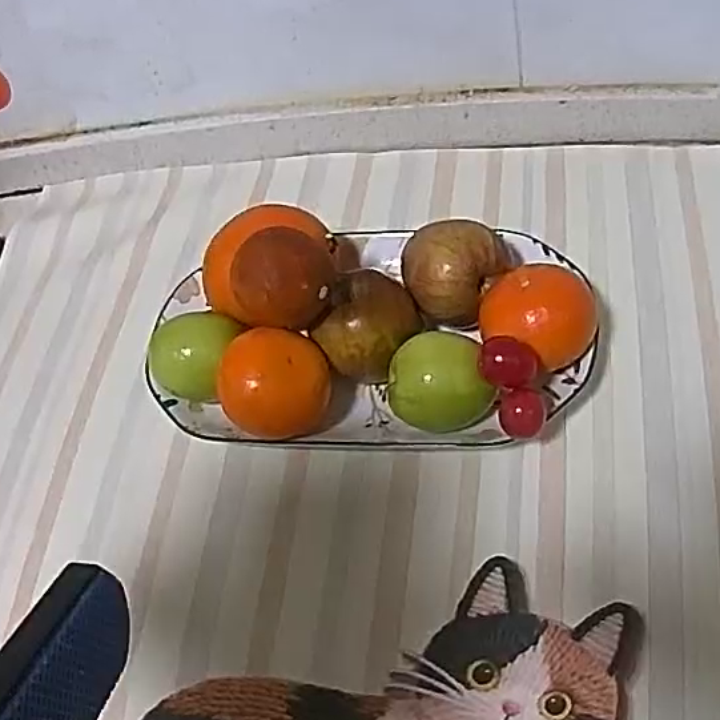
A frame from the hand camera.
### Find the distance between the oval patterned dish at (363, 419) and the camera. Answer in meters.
The camera is 0.473 m from the oval patterned dish at (363, 419).

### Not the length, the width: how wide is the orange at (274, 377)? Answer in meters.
Maybe 0.062 m.

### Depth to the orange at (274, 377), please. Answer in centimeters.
The depth is 42.8 cm.

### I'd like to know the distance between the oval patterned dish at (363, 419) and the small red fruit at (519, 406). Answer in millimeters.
That's roughly 101 mm.

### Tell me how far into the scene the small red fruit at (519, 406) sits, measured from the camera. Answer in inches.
The camera is 16.5 in from the small red fruit at (519, 406).

